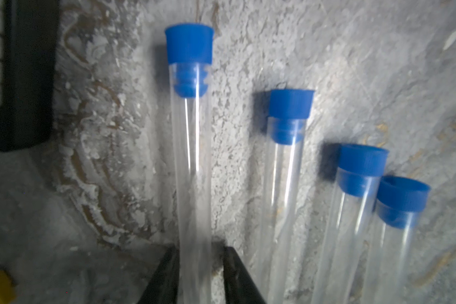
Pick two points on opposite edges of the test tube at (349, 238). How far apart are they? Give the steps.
True size ≈ 2.2 cm
Edge pixels: (324, 233), (363, 241)
Apparent size = √((363 − 324)² + (241 − 233)²) = 40 px
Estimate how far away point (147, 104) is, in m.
0.078
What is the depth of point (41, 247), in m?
0.091
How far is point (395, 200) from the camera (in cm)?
8.5
